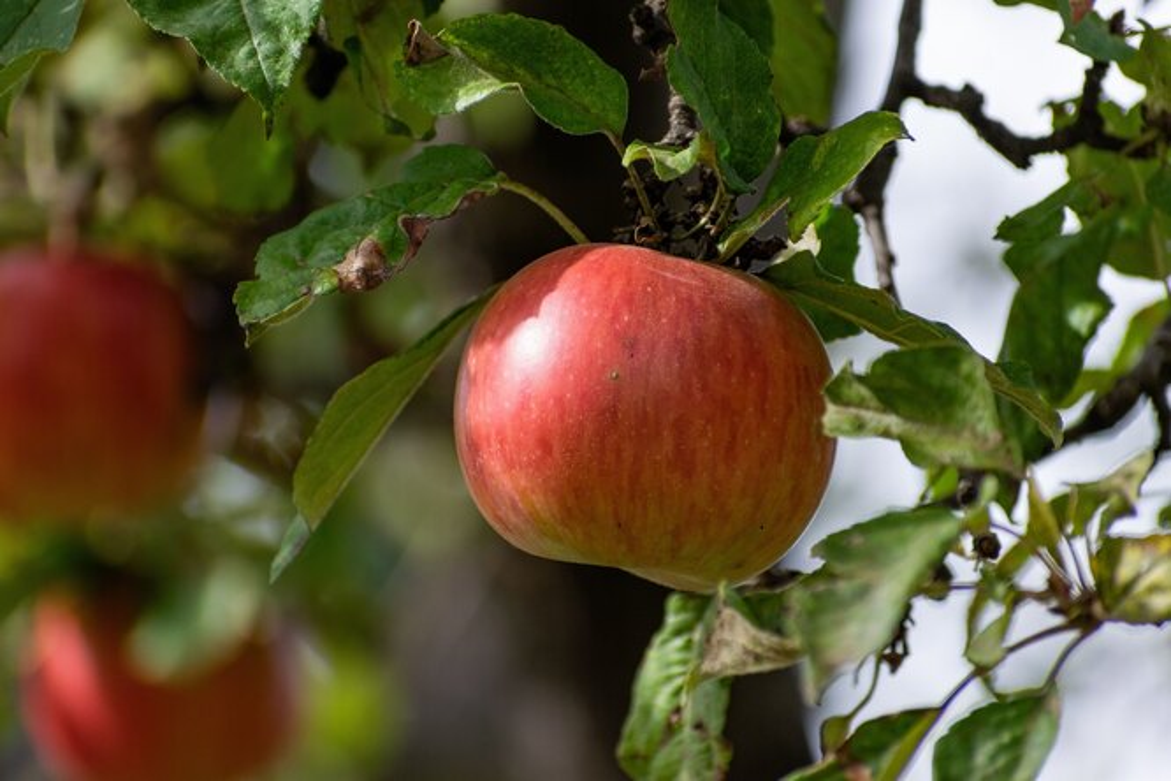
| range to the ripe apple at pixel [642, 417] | 57.5 centimetres |
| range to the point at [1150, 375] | 71.3 centimetres |
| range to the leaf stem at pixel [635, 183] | 61.2 centimetres |
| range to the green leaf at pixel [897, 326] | 59.7 centimetres |
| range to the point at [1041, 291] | 67.0 centimetres |
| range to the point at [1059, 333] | 67.3 centimetres |
